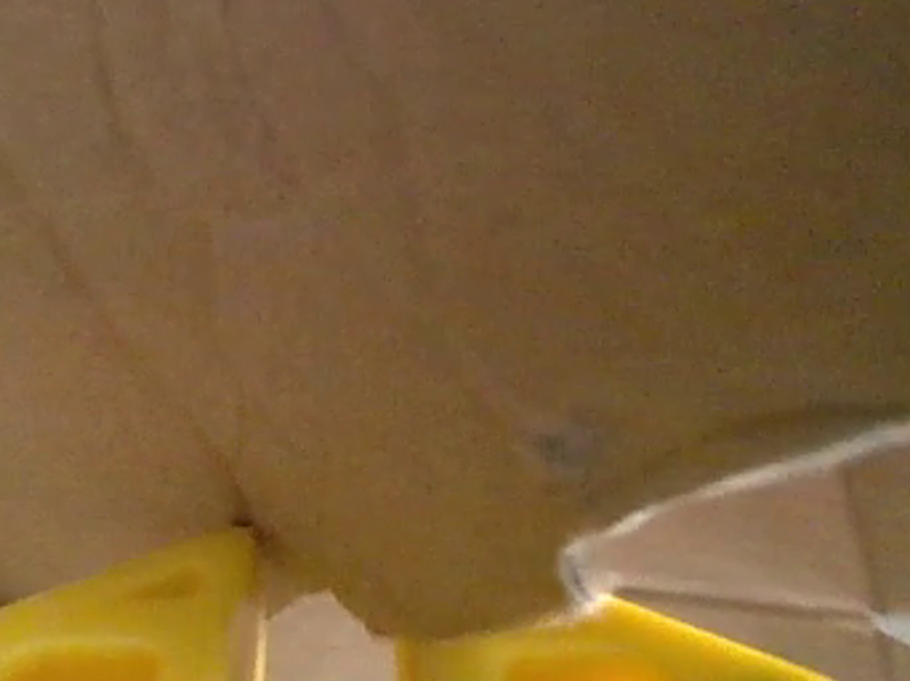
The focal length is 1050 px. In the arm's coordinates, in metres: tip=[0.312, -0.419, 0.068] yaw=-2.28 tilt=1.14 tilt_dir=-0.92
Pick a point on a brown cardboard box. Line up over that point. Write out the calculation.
Brown cardboard box: pixel (804, 567)
Spot straight below the gripper: (332, 587)
Offset right in the picture ≈ 0.111 m
Offset up in the picture ≈ 0.029 m
Picture right, in the arm's axes = (cos(yaw), sin(yaw)) = (cos(-2.28), sin(-2.28)) = (-0.651, -0.759)
Picture up, in the arm's axes = (-sin(yaw), cos(yaw)) = (0.759, -0.651)
Move = offset right × picture right + offset up × picture up = 0.111 × (-0.651, -0.759) + 0.029 × (0.759, -0.651) = (-0.050, -0.103) m
Target = tip + move = (0.312, -0.419) + (-0.050, -0.103) = (0.262, -0.522) m
Length of the move = √((-0.050)² + (-0.103)²) = 0.114 m
Already lined up (within 0.02 m)? 0.114 ≥ 0.02, so no
